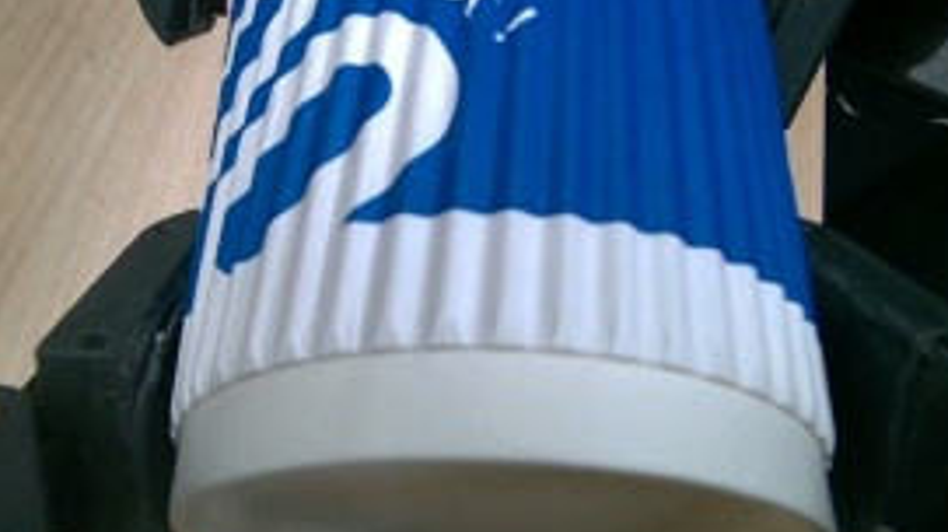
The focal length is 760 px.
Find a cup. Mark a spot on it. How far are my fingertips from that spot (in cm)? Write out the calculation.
Where the fingertips would meet: at (464, 264), depth: about 11.4 cm
Cup: at (498, 145), depth: about 5.6 cm
Ahead = object depth - fingertip depth = 5.6 - 11.4 = -5.8 cm
Right of the fingertips: about -0.2 cm
Down from the fingertips: about -1.3 cm
Distance = sqrt(ahead^2 + right^2 + down^2) = sqrt((-5.8)^2 + (-0.2)^2 + (-1.3)^2) = 5.9 cm
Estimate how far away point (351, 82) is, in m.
0.061
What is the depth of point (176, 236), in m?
0.088
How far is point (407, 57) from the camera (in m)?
0.060
